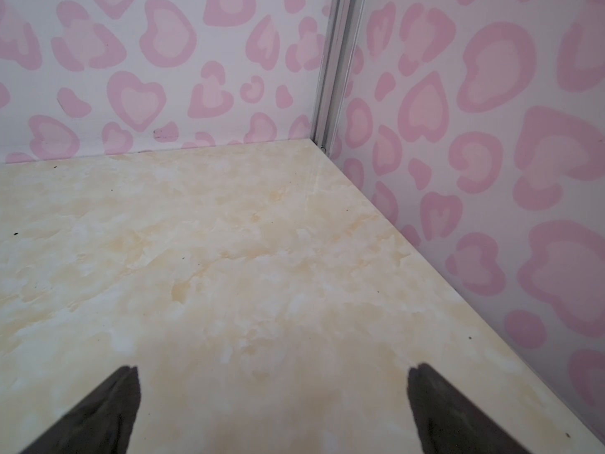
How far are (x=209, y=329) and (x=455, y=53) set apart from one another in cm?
34.9

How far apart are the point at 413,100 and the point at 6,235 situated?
460 mm

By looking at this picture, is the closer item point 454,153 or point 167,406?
point 167,406

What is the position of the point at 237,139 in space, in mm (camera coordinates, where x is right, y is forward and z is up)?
(-113, 462, 140)

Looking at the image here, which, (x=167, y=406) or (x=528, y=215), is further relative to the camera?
(x=528, y=215)

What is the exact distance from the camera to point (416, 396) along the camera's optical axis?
0.096 metres

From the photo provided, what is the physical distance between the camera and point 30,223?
0.248m

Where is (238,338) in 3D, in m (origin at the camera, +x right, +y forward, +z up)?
(-0.049, 0.206, -0.078)

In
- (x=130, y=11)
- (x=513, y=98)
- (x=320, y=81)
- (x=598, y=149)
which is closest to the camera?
(x=598, y=149)

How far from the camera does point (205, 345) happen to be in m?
0.198

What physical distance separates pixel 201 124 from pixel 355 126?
0.247 meters

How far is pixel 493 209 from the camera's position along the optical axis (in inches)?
11.97

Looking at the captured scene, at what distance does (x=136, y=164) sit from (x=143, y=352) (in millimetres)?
253

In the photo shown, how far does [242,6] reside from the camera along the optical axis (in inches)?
14.10

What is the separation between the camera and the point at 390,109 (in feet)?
1.289

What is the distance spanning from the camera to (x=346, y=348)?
21.7 centimetres

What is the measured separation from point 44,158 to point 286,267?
37.5 cm

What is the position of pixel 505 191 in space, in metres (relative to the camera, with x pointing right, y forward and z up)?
(0.193, 0.292, 0.033)

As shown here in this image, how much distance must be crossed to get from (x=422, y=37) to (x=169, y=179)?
1.115ft

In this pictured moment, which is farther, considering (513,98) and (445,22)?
(445,22)

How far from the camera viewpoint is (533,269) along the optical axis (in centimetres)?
28.3

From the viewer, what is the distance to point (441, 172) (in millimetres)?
345

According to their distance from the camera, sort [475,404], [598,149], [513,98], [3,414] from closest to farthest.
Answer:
[3,414]
[475,404]
[598,149]
[513,98]
